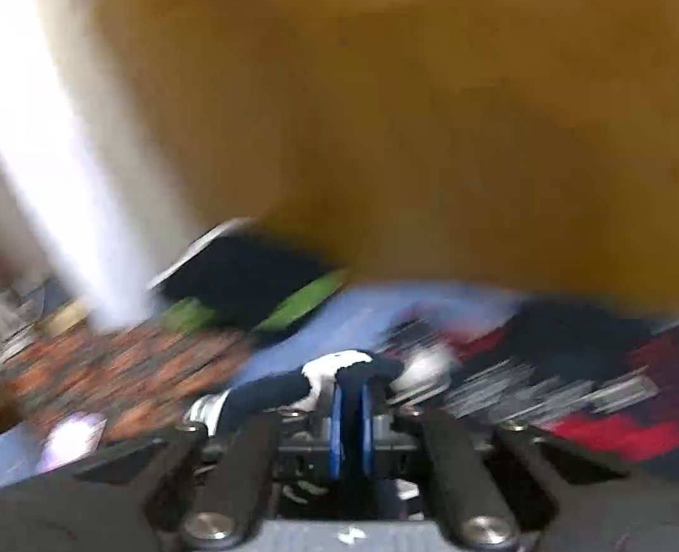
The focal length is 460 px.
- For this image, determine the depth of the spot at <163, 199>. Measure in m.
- Roughly 0.780 metres from the viewpoint.
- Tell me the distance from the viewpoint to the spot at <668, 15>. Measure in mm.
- The camera is 257 millimetres from the spot at <668, 15>.
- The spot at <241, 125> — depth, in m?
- About 0.587 metres from the camera.
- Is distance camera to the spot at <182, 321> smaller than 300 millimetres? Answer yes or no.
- no
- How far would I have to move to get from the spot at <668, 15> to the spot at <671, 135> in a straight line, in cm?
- ~10.5 centimetres
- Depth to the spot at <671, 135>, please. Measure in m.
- The depth is 0.310 metres.
